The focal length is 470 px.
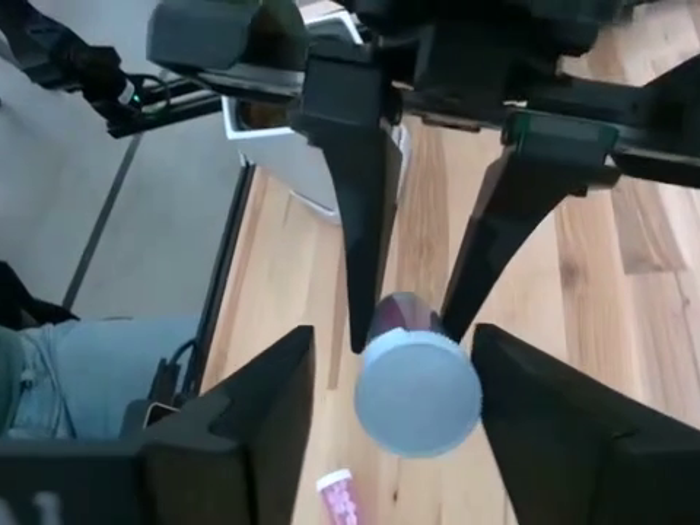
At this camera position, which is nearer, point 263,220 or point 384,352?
point 384,352

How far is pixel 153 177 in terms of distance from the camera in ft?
6.957

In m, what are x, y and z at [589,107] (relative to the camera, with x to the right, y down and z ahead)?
(0.066, -0.043, 0.129)

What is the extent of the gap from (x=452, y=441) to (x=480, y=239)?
6.3 cm

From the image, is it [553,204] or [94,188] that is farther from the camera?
[94,188]

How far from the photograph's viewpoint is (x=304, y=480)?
1.199 ft

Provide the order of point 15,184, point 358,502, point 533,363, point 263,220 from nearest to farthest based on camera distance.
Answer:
point 533,363
point 358,502
point 263,220
point 15,184

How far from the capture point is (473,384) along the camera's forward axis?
3.79 inches

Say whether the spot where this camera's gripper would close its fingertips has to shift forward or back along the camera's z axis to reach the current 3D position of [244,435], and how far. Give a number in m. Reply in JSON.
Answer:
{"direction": "back", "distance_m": 0.049}

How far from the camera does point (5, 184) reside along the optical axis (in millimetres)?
2632

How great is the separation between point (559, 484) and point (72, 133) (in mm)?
3079

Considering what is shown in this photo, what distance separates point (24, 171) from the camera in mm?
2609

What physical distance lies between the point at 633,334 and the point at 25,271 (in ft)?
8.180

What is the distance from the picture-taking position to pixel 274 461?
72 millimetres

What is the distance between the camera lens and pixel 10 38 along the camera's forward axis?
574mm

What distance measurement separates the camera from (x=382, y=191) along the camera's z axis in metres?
0.140

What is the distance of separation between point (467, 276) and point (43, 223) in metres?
2.647

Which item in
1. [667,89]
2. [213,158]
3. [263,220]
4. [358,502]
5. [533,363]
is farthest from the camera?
[213,158]

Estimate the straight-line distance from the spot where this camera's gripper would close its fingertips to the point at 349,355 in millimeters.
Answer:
299

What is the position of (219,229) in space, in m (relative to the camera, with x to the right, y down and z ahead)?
(-0.490, -0.123, 1.777)

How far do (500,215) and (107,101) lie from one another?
0.684m

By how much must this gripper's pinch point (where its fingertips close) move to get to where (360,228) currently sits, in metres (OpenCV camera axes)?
(-0.007, -0.030, 0.037)

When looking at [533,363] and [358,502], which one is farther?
[358,502]

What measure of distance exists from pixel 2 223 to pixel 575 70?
283.5cm

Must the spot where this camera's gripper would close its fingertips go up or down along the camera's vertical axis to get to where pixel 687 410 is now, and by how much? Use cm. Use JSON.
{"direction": "down", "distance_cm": 7.4}

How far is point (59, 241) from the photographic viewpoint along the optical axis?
7.124 feet

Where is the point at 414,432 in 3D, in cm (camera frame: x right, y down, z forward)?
(1.4, 3.5, 9.8)
